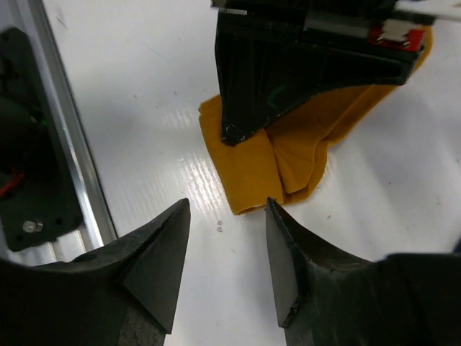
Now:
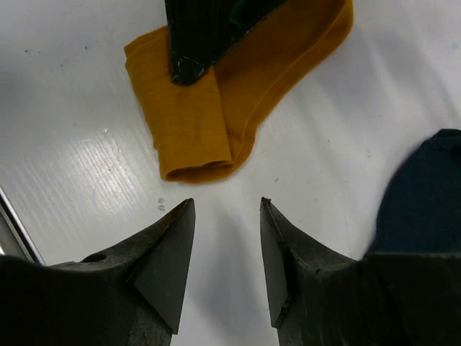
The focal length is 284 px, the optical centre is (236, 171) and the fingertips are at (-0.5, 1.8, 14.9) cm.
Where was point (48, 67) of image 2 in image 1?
[147, 108]
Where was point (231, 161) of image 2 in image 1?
[283, 200]
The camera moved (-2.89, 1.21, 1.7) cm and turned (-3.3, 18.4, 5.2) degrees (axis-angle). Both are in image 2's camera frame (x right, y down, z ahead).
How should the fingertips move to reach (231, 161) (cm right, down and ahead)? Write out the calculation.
Match in image 1: (283, 200)
Lens distortion: small
Without the rotation = (283, 200) rotated by (3.3, -18.4, -5.2) degrees = (193, 183)
Disparity in x = 193 - 231 = -38 px
Pixels from centre = 193 - 236 = -43 px
Depth = (focal length * move right - pixels from centre * move ahead) / disparity = (284 * (-2.89) - (-43) * 1.7) / (-38) = (-820.76 - (-73.1)) / (-38) = -747.66 / (-38) = 19.7 cm
Right of the camera = (x - centre x) * depth / focal length = (231 - 236) * 19.7 / 284 = -0.3 cm
Down from the camera = (y - centre y) * depth / focal length = (161 - 171) * 19.7 / 284 = -0.7 cm
Offset = (right, down, depth) - fingertips = (-0.3, -0.7, 19.7) - (-0.5, 1.8, 14.9) = (0.2, -2.5, 4.8) cm
Between the fingers? no
